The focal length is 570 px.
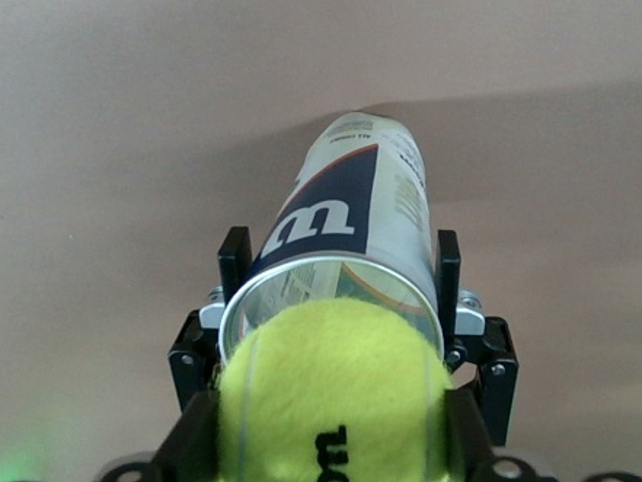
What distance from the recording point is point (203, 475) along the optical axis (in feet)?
0.456

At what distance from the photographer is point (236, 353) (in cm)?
15.3

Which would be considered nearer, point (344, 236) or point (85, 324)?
point (344, 236)

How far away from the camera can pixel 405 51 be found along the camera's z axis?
33.7 centimetres

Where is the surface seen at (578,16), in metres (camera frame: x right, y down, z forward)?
(0.149, -0.130, 0.307)

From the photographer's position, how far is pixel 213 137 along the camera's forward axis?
39.4cm

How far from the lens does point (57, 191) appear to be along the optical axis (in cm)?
44.4

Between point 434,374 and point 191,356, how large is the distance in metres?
0.112

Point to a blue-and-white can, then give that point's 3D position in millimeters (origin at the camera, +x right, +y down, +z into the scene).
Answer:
(354, 222), at (12, -7, 197)

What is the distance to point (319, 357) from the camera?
0.140m

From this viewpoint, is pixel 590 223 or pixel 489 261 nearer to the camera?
pixel 590 223

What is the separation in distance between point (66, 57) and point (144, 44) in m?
0.058

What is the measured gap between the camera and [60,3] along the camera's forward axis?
36.2 centimetres

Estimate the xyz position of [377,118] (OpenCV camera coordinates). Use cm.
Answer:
(3.5, -7.6, 34.4)

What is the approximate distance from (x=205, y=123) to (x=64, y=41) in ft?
0.339

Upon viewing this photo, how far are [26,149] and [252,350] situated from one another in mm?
356

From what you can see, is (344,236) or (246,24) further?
(246,24)

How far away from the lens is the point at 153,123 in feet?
1.299

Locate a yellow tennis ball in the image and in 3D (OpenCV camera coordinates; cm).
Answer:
[331, 446], at (0.3, 4.7, 13.1)
